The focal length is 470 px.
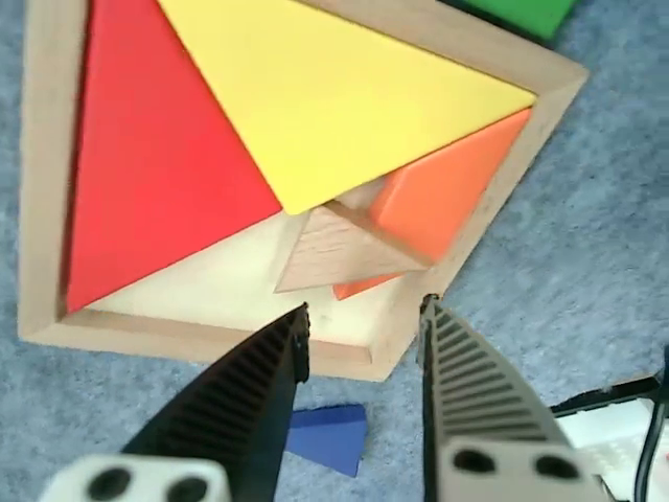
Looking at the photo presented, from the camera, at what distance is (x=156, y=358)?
163 mm

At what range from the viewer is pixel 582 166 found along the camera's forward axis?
14.2cm

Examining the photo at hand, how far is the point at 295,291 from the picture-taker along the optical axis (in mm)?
152

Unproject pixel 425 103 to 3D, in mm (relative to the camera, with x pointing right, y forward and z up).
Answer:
(22, 113, 35)

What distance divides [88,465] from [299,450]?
5.32 inches

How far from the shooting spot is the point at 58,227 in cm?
11.8

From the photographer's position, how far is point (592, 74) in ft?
0.411

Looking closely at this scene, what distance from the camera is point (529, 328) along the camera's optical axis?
0.185m

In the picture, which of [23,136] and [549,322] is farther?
[549,322]

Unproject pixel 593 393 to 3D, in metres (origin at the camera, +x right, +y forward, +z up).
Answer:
(0.121, 0.221, -0.067)

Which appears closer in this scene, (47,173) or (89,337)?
(47,173)

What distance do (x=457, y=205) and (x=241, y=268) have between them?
6.6 centimetres

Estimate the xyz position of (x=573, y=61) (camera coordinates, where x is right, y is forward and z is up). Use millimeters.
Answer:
(62, 122, 49)

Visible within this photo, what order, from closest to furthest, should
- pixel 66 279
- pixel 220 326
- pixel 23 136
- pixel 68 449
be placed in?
pixel 23 136
pixel 66 279
pixel 220 326
pixel 68 449

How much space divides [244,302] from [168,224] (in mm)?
40

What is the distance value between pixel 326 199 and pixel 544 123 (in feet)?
0.196

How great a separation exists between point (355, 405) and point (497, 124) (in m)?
0.127

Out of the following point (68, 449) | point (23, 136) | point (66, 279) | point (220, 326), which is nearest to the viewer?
point (23, 136)

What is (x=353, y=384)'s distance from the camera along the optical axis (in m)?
0.190

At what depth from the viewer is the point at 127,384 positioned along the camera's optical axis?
168mm

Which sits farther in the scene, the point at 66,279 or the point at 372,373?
the point at 372,373

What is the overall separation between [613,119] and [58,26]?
140mm

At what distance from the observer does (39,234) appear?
119 millimetres
